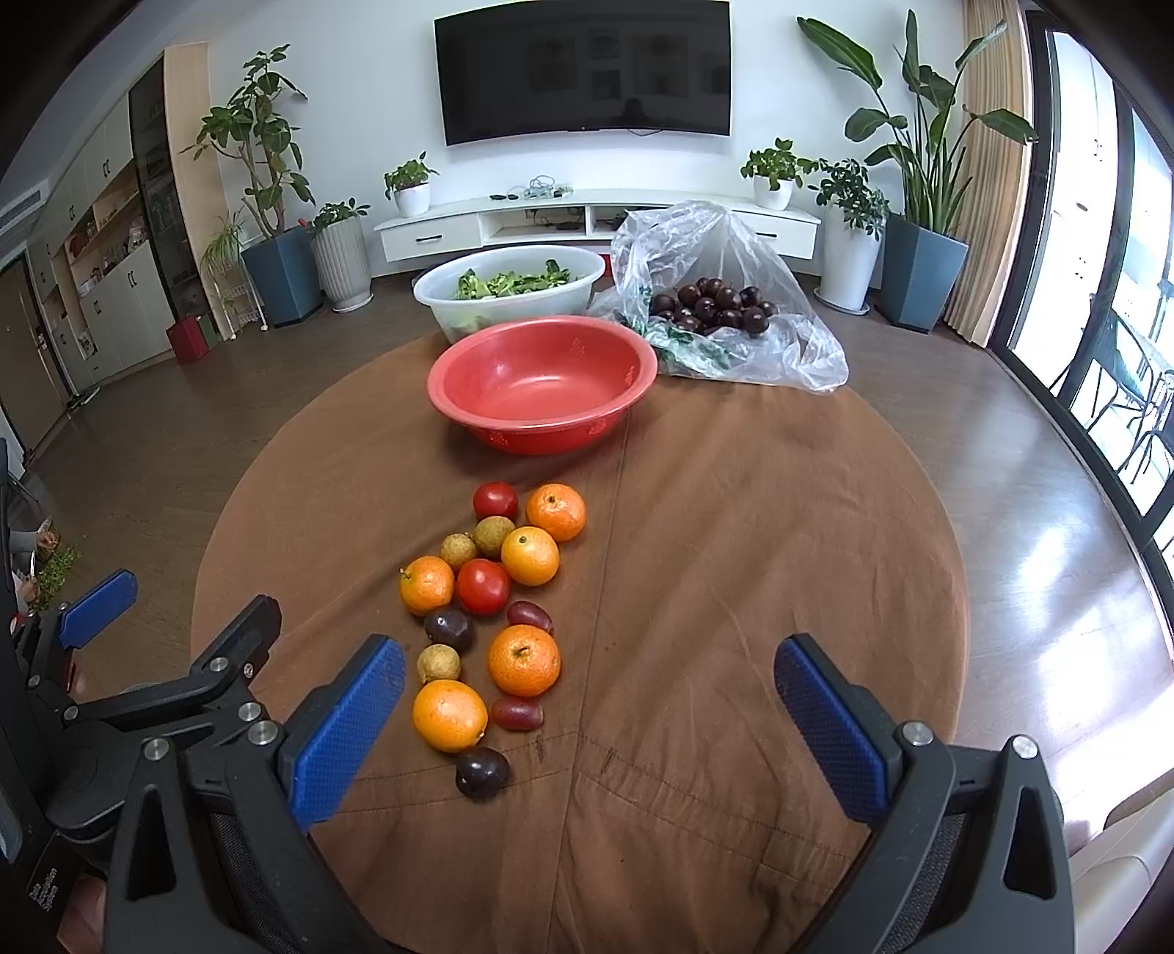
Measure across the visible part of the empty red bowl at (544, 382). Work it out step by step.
Real span: about 18.3 cm
Opposite edges: (432, 404), (657, 369)
Span in pixels = sqrt((657 - 432)^2 + (404 - 369)^2) = 228 px
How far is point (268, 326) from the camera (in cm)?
204.4
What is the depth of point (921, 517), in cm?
30.8
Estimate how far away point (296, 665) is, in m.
0.240
